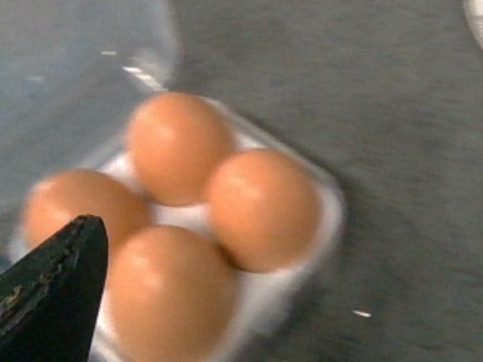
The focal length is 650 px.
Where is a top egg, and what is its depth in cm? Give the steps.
Pixel: (180, 138)
Endpoints: (147, 191), (203, 100)
Size in the image = sqrt((203 - 147)^2 + (191 - 100)^2) = 107 px
True size: about 4.1 cm
Depth = focal length * true size / size in the image = 650 * 4.1 / 107 = 24.9 cm
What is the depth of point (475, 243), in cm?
26.2
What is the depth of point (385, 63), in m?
0.339
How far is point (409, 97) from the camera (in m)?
0.321
